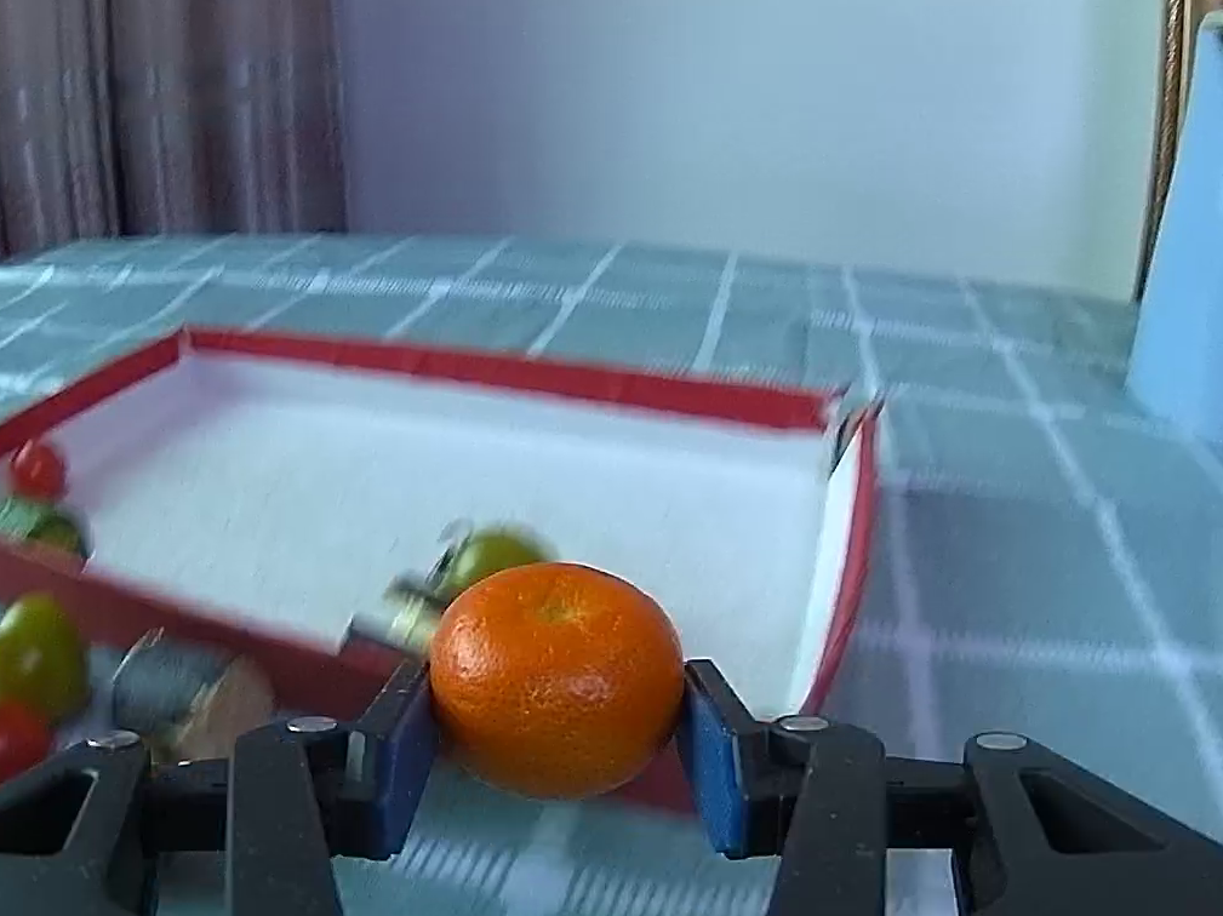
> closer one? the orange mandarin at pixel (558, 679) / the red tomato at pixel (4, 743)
the orange mandarin
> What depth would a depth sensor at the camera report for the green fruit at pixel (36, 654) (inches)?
approx. 8.3 inches
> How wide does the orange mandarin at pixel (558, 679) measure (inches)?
approx. 1.5 inches
